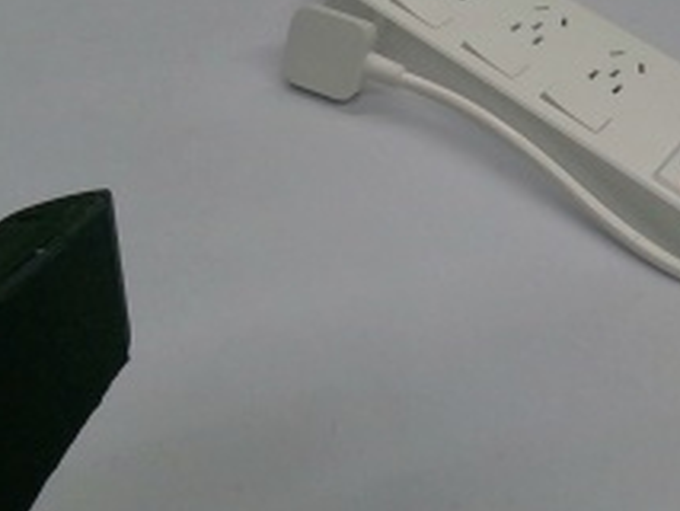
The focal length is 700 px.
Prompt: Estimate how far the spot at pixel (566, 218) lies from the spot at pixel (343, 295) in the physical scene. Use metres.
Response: That's roughly 0.102m.

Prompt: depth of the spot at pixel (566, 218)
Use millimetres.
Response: It's roughly 283mm from the lens.

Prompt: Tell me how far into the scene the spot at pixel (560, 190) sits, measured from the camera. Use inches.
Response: Approximately 11.5in.

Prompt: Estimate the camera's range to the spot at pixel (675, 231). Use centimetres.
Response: It's 26.5cm away.

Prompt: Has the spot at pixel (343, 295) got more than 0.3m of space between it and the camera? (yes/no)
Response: No

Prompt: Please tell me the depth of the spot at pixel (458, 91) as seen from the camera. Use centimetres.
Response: Approximately 31.0cm.

